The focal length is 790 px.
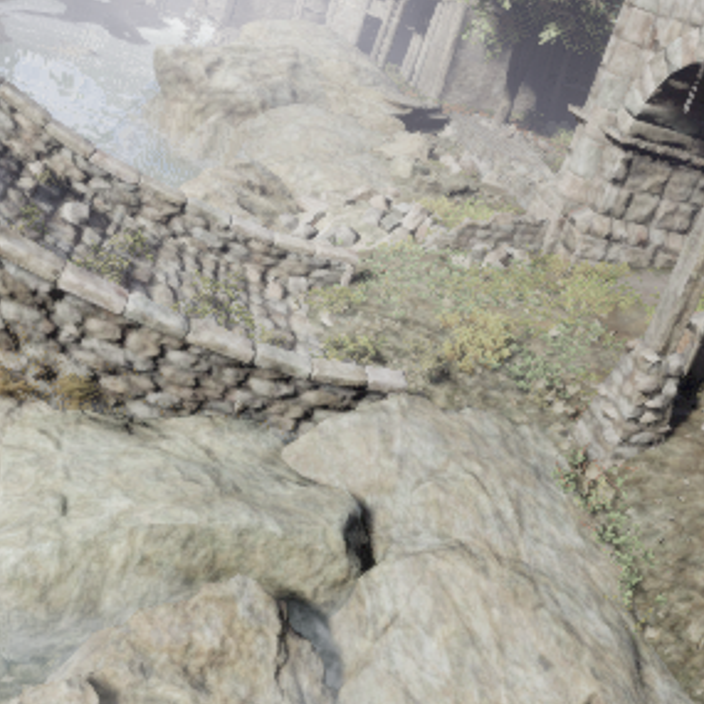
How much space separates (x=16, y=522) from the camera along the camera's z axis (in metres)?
7.50

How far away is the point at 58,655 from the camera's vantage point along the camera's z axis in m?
7.50

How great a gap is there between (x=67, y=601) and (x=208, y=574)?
1.07 m

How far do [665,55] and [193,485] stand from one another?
392 inches

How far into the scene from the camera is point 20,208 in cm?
1044

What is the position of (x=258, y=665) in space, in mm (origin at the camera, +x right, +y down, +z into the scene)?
(-629, 2318, 6852)

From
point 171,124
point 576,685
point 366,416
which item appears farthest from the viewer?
point 171,124

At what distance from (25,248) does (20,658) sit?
3652mm

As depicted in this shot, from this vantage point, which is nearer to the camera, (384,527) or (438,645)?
(438,645)

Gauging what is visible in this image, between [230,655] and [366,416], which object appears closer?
[230,655]

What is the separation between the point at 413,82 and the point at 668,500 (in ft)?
119

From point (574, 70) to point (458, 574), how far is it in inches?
1374

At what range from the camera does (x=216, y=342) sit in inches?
364

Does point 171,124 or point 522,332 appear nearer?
point 522,332

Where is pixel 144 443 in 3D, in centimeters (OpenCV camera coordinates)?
(-199, 82, 875)

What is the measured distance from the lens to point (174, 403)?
379 inches

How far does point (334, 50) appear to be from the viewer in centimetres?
3452

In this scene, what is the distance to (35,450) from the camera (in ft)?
27.5

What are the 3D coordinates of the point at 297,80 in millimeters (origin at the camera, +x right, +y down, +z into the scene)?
(-1770, -9242, 26169)

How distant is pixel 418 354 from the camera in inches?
457

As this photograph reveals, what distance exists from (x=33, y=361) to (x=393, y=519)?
411cm

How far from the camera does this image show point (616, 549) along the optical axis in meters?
8.41

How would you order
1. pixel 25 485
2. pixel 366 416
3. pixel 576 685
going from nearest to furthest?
pixel 576 685 → pixel 25 485 → pixel 366 416
